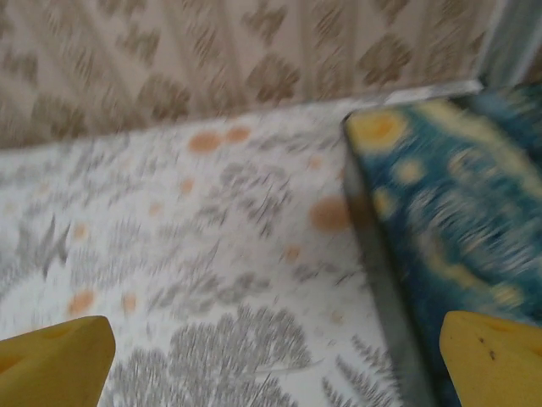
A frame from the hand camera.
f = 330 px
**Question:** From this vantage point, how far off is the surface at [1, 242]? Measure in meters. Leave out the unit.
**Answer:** 0.340

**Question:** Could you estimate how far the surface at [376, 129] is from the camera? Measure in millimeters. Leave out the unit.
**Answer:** 251

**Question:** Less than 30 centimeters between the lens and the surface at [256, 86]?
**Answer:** no

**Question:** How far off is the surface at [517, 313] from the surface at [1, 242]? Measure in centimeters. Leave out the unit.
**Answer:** 44.2

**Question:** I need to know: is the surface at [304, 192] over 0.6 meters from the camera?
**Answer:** no

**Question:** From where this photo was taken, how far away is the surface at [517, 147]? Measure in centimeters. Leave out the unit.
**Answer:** 22.3

